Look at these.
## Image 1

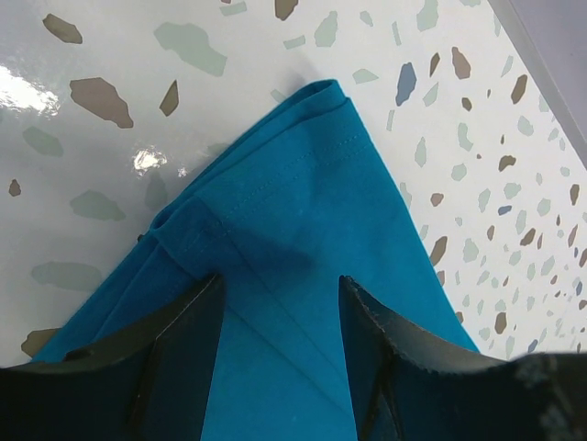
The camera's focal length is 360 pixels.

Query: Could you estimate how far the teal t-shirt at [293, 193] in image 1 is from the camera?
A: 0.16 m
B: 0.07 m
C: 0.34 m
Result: A
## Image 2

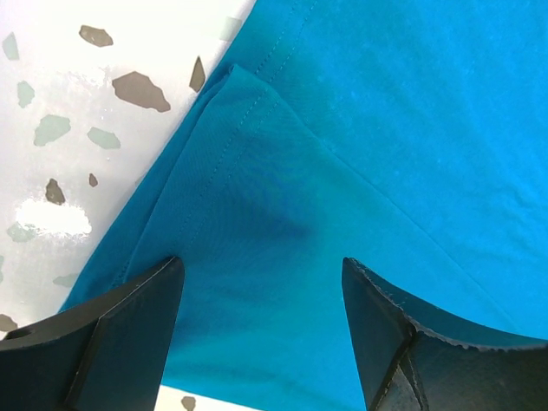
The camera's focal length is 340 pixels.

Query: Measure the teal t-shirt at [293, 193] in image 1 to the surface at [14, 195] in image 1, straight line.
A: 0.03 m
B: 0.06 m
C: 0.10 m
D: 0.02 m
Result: C
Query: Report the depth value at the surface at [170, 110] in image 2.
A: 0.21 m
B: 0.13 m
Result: B
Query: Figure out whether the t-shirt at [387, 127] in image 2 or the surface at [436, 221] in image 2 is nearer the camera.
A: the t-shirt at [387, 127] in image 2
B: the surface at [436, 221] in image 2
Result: A
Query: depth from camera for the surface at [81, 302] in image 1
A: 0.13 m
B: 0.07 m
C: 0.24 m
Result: A
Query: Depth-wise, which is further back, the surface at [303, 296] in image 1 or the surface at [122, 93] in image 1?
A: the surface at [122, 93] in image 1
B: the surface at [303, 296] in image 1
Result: B
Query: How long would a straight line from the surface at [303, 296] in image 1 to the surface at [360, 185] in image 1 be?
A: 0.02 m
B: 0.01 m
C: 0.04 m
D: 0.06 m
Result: D
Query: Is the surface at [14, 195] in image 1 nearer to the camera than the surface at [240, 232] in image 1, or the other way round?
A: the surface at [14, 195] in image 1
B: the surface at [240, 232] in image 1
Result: A
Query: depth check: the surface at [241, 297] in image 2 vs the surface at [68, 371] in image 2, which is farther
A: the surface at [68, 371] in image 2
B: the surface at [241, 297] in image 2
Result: B
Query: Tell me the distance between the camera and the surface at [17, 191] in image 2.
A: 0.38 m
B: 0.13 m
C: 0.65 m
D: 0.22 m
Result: B
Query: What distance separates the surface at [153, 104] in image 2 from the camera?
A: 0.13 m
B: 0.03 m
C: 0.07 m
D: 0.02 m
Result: A
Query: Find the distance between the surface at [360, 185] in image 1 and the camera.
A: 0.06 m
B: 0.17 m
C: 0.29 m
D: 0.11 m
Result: B
